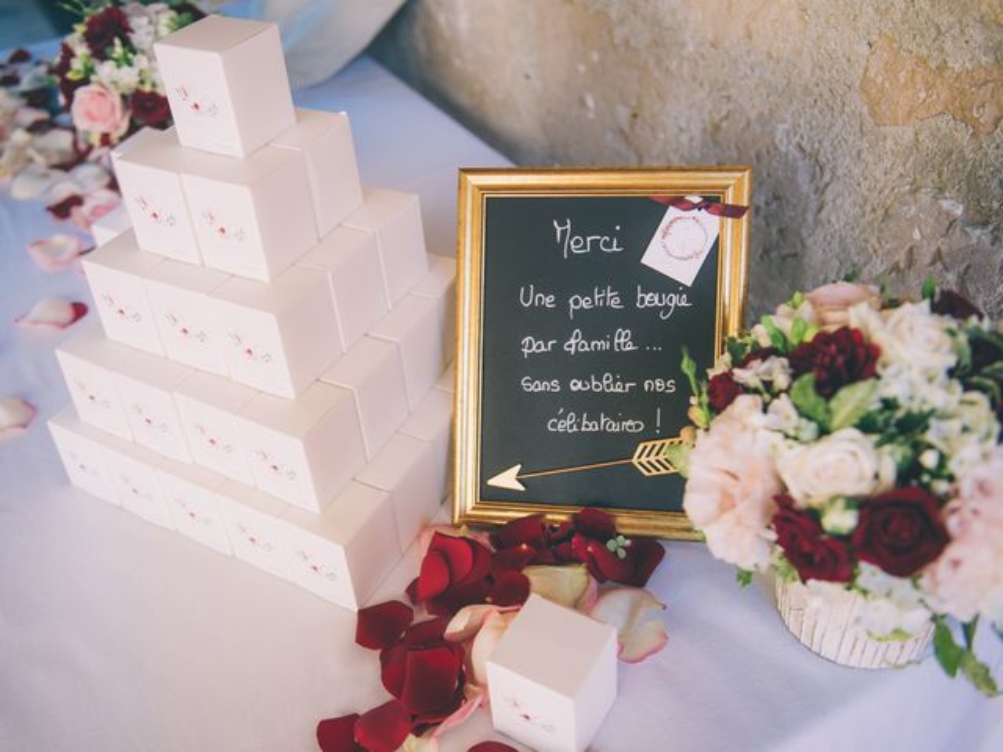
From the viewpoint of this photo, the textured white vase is 0.85 m away.
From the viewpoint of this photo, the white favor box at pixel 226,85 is 0.90 m away.
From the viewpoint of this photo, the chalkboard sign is 0.98 m away.
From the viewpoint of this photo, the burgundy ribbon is 0.95 m away.
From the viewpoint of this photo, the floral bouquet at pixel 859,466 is 0.76 m away.
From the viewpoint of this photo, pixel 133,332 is 1.00 m away.
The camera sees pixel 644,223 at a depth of 0.96 m.
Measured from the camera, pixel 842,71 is 0.96 m away.
